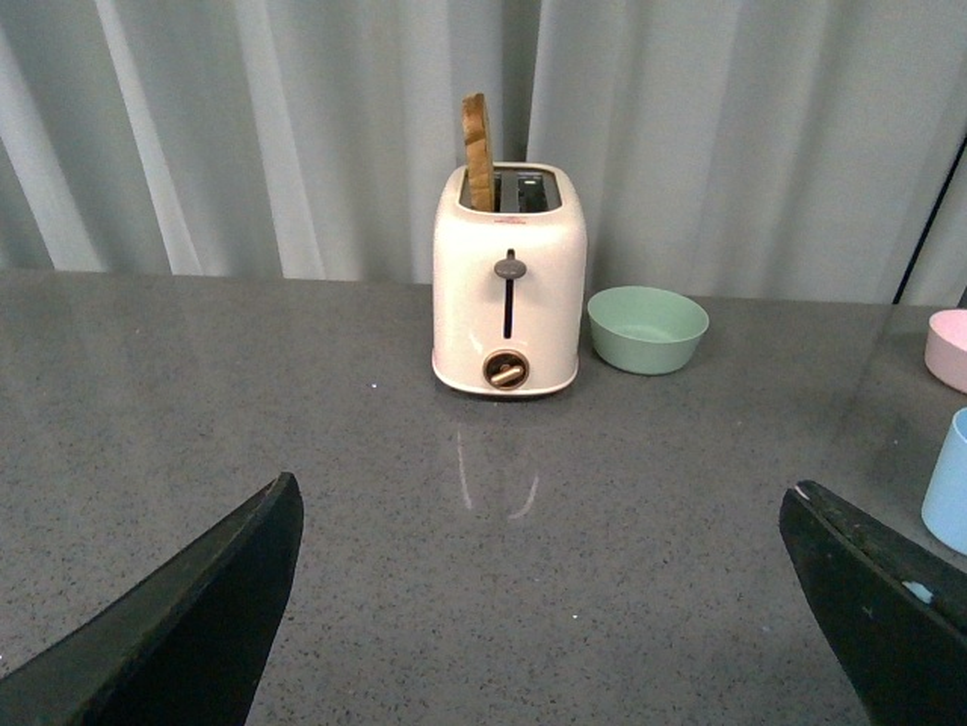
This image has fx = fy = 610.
vertical gripper-frame offset to the blue cup at (x=945, y=502)? In centimeters, please.
Answer:
Down: 21.3 cm.
The blue cup at (x=945, y=502), left or right of the fingertips, and how much? In centimeters, please.
Answer:
Right: 30.8 cm.
Hey, is the cream toaster at (x=508, y=265) within 50 cm of your fingertips right now? Reply YES or NO.
Answer:
YES.
